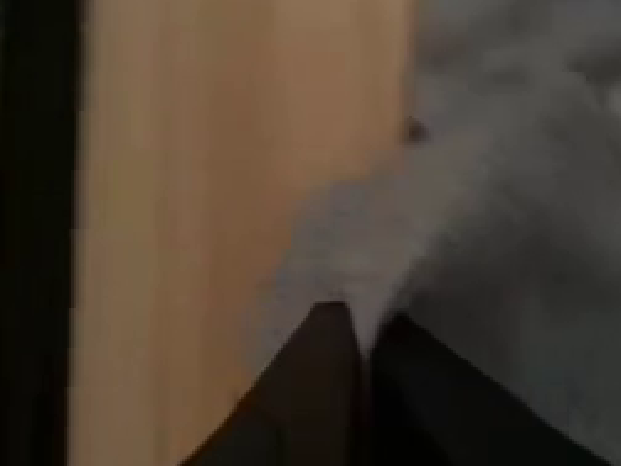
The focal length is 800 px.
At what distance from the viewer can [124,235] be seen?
239 mm

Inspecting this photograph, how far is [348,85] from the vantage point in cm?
20.9

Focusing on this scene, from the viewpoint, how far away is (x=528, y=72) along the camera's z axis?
18.4cm

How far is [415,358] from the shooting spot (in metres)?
0.088

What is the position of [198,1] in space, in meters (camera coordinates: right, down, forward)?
(-0.034, -0.069, 0.237)

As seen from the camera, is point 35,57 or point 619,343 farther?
point 35,57

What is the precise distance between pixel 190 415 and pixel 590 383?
10.8 centimetres

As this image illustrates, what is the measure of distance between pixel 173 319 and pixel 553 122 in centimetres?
11.6

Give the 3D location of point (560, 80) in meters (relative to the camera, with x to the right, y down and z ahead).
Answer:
(0.056, -0.034, 0.178)

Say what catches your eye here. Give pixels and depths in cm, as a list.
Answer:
- black frame rail (33, 126): 24.7 cm

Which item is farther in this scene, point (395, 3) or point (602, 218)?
point (395, 3)

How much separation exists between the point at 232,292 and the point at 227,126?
4.7 centimetres

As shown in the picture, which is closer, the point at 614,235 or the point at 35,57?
the point at 614,235

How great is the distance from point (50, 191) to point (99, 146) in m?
0.020

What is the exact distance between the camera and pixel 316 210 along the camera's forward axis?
0.675ft

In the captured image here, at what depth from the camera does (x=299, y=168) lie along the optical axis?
213 millimetres

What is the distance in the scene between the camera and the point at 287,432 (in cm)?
7.0

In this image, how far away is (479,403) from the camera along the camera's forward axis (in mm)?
76
